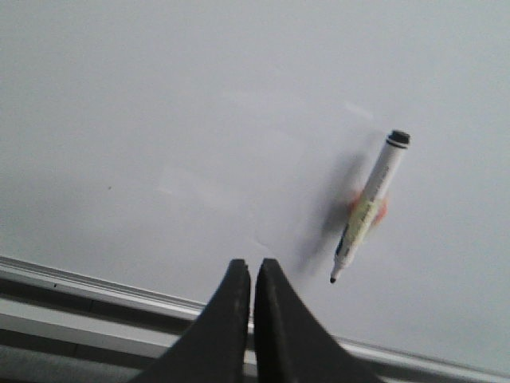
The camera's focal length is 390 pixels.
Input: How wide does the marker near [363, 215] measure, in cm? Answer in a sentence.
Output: The real-world width of the marker near [363, 215] is close to 1.6 cm.
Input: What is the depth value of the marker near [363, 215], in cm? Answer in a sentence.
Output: From where the picture was taken, the marker near [363, 215] is about 28.7 cm away.
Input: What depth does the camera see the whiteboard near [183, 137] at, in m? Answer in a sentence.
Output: Relative to the camera, the whiteboard near [183, 137] sits at a depth of 0.260 m.
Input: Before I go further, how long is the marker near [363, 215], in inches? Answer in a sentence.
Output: The true length of the marker near [363, 215], not its pixel size, is 5.2 in.
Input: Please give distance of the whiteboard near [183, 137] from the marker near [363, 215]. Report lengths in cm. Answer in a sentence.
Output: Taking depth into account, the whiteboard near [183, 137] and the marker near [363, 215] are 14.0 cm apart.
